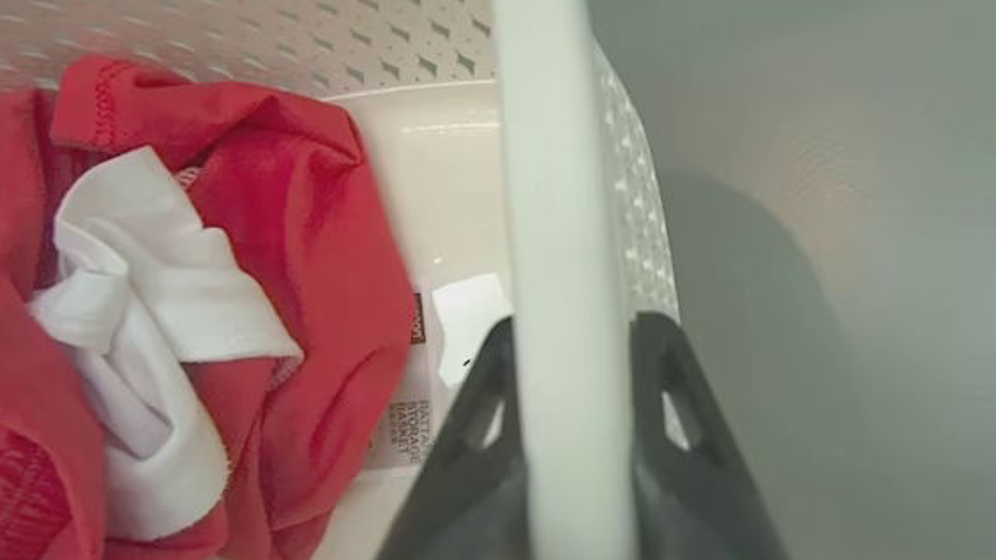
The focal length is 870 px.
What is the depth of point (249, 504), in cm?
21.5
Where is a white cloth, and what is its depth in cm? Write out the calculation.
Pixel: (150, 306)
Edges: (106, 163), (222, 493)
Size in pixels = sqrt((222 - 106)**2 + (493 - 163)**2) = 350 px
Physical size ~ 8.1 cm
Distance from the camera = focal length * physical size / size in pixels = 870 * 8.1 / 350 = 20.1 cm
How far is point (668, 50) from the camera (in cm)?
23.7
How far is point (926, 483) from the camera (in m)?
0.210
